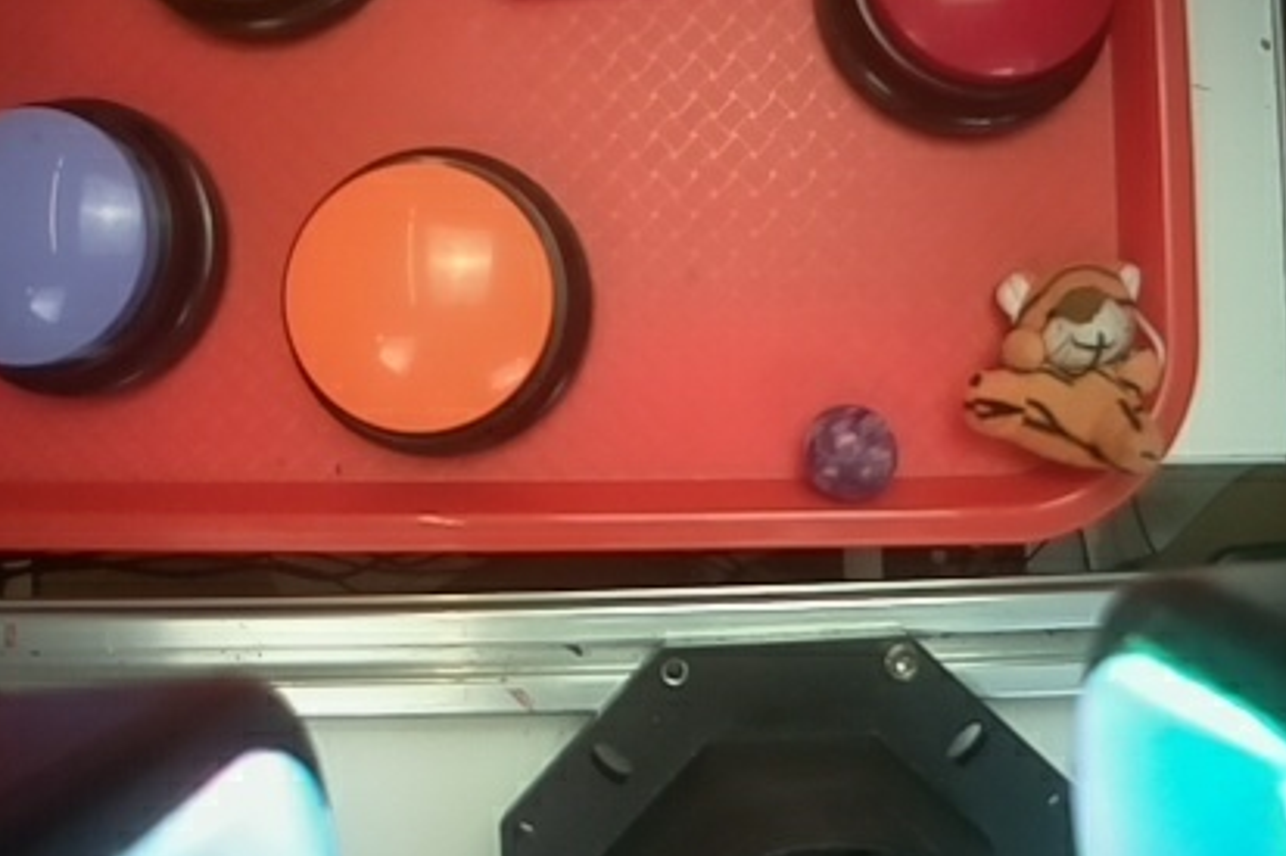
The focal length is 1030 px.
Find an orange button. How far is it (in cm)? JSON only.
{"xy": [421, 297], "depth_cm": 27.3}
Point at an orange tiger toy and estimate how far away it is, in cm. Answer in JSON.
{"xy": [1069, 368], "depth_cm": 28.4}
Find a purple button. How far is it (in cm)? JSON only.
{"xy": [38, 238], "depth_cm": 26.9}
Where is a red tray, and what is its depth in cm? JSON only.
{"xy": [708, 107], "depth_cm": 30.8}
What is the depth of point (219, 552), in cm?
29.0
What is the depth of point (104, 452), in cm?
29.7
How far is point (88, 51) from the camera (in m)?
0.302
